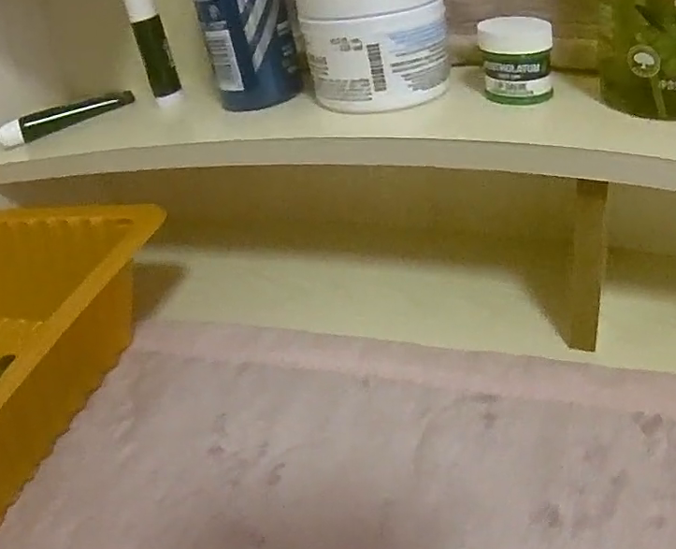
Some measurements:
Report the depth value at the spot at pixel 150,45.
36.2cm
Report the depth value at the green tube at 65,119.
40.4cm
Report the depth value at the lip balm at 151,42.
36.2cm
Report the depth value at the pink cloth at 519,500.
24.4cm
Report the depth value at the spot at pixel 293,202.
44.5cm
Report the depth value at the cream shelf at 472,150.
27.5cm
